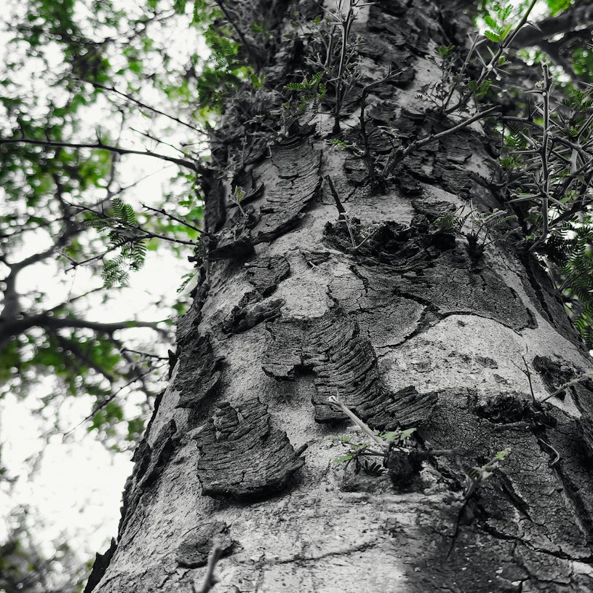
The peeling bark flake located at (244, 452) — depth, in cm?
52 centimeters
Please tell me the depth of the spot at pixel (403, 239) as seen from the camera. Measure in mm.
658 millimeters
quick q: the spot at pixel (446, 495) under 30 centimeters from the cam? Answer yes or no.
no
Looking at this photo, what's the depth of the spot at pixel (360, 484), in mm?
476 millimeters
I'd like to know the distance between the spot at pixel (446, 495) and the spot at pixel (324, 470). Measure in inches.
3 inches
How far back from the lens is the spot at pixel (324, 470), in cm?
49 centimeters
